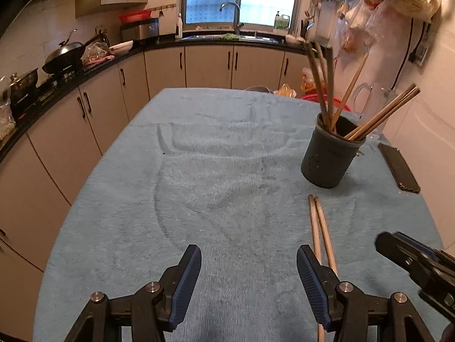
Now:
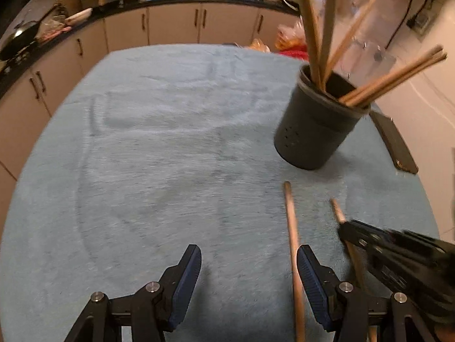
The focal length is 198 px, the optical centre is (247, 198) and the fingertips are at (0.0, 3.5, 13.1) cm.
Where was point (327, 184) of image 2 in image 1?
[340, 198]
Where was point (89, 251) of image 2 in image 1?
[167, 230]
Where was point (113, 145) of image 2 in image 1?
[183, 162]
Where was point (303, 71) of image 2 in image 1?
[319, 117]
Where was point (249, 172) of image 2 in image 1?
[284, 187]
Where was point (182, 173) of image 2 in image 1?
[239, 184]
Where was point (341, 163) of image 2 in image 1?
[350, 184]
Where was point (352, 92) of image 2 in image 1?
[353, 130]
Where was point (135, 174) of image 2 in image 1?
[203, 182]
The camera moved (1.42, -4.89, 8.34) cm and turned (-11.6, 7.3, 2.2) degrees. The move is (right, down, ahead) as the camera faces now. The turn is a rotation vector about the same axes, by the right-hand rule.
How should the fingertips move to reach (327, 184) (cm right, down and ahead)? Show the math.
In image 1: (340, 198)
Lens distortion: small
Without the rotation = (340, 198) rotated by (11.6, -7.3, -2.2) degrees = (312, 155)
Disparity in y = 155 - 184 = -29 px
Pixels from centre = 155 - 198 = -43 px
Depth = (focal length · move down - pixels from centre · move ahead) / disparity = (198 · (-4.89) - (-43) · 8.34) / (-29) = (-968.22 - (-358.62)) / (-29) = -609.6 / (-29) = 21.0 cm
Right of the camera ≈ 9.1 cm
Down from the camera ≈ -1.6 cm
From the fingertips = (right, down, depth) - fingertips = (9.1, -1.6, 21.0) - (0.0, 3.5, 13.1) = (9.1, -5.1, 7.9) cm
Is that point where the fingertips would close? no
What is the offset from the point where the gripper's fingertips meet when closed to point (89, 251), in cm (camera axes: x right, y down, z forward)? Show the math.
In image 1: (167, 230)
Lens distortion: too large to triangulate
Depth by eye ≈ 13.0 cm
Right of the camera ≈ -14.1 cm
Down from the camera ≈ 4.7 cm
From the fingertips = (right, down, depth) - fingertips = (-14.1, 4.7, 13.0) - (0.0, 3.5, 13.1) = (-14.1, 1.2, -0.1) cm
Is that point where the fingertips would close? no
